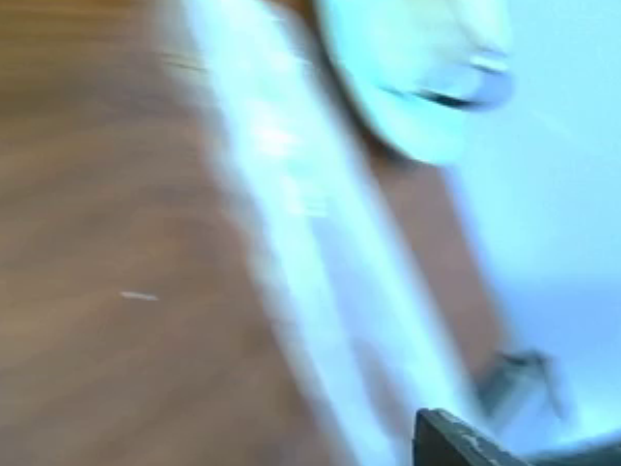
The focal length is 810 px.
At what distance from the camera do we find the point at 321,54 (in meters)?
0.596

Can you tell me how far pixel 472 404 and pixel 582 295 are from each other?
19.5cm

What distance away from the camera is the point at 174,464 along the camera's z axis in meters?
0.349

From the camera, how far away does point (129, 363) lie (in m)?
0.345

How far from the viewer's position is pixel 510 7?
0.750m

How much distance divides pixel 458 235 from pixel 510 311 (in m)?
0.132

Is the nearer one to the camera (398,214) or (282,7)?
(282,7)

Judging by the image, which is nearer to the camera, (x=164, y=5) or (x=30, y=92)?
(x=30, y=92)

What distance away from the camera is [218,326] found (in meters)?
0.403

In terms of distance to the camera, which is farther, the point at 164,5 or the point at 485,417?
the point at 485,417

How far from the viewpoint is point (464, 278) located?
2.290ft

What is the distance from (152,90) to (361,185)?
21.0cm

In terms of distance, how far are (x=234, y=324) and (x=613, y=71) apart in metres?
0.463

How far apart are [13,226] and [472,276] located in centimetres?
48.1

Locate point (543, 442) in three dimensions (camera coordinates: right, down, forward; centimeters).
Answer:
(20.8, 18.9, 73.2)

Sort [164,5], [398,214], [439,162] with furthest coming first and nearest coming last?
[439,162] → [398,214] → [164,5]

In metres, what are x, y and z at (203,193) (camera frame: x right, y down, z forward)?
(-0.057, -0.020, 0.427)

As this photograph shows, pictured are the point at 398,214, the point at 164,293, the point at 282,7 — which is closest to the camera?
the point at 164,293

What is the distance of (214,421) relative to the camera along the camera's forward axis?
37.9 cm

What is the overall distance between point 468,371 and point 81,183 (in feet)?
1.297

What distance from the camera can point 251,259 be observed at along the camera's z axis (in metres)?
0.446

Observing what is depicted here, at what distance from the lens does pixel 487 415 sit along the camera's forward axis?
2.146ft

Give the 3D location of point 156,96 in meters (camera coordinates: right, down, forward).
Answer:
(-0.081, -0.070, 0.419)
